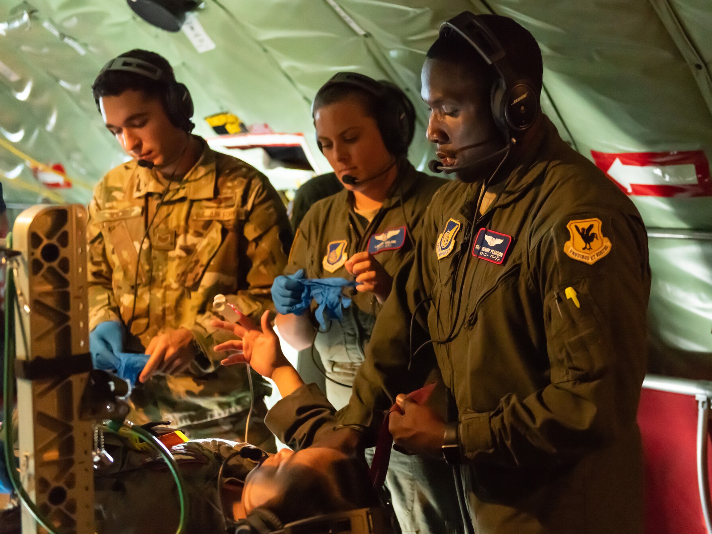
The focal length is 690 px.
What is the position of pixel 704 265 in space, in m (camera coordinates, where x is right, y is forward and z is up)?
(1.25, 2.45, 0.00)

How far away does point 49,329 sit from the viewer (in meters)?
0.98

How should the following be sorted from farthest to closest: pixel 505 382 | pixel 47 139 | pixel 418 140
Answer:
pixel 47 139
pixel 418 140
pixel 505 382

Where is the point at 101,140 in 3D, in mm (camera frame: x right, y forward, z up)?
(-1793, 4892, 894)

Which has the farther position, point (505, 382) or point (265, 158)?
point (265, 158)

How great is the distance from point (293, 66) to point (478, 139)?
2.36m

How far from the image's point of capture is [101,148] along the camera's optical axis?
4.91m

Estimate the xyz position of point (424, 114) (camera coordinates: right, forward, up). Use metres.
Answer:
(0.32, 3.21, 0.71)

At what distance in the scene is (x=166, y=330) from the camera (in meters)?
2.11

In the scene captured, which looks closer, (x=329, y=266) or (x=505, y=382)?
(x=505, y=382)

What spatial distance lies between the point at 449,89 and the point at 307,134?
2576mm

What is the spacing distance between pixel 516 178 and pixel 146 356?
1151 mm

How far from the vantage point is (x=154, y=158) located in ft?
7.01

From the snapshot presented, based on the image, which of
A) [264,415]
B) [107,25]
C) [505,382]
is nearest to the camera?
[505,382]

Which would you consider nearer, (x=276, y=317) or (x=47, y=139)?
(x=276, y=317)

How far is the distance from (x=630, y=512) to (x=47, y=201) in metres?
1.15

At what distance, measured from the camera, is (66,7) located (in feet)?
13.0

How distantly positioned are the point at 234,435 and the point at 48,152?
11.4ft

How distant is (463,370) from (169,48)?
10.6 feet

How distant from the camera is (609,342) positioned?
1.06m

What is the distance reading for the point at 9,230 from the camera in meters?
0.99

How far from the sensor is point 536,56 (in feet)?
4.15

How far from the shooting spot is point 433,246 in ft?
4.85
